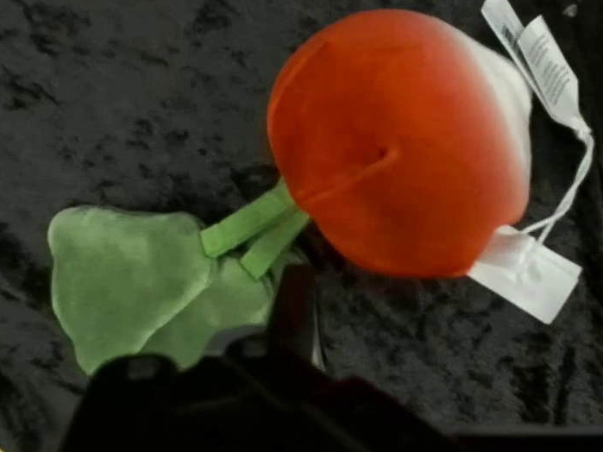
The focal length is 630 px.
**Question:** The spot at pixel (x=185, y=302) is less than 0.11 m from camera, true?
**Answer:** No.

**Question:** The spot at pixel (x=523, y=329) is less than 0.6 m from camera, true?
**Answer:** Yes.

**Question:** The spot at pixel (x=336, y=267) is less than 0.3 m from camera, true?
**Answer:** Yes.

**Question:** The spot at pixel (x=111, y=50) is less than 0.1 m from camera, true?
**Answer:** No.

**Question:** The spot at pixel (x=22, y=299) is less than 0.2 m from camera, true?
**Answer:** No.

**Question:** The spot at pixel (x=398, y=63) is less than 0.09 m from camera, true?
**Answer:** No.

